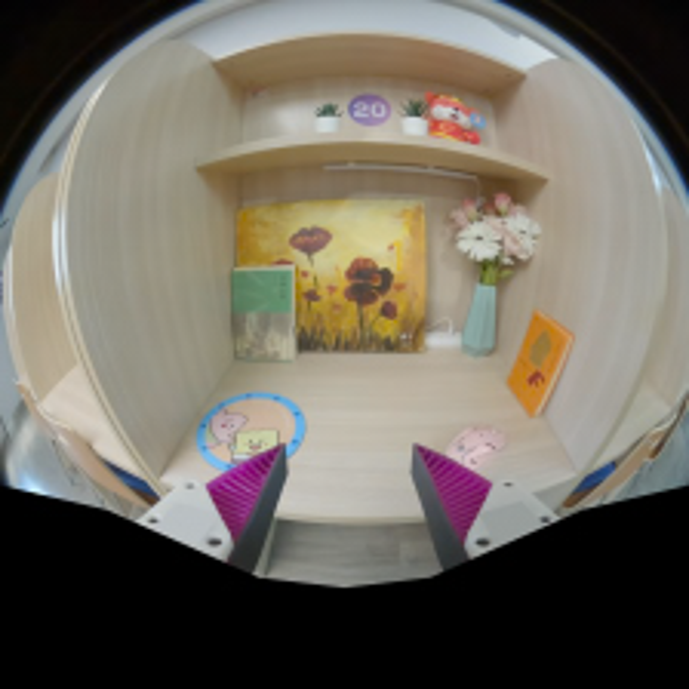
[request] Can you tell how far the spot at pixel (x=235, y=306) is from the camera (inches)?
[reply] 26 inches
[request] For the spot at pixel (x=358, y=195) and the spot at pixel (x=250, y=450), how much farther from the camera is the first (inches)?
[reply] 8 inches
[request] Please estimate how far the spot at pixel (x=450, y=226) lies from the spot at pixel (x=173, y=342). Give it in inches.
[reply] 27 inches
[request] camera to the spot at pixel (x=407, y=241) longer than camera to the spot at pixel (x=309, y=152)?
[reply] yes
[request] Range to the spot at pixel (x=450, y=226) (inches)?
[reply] 24 inches
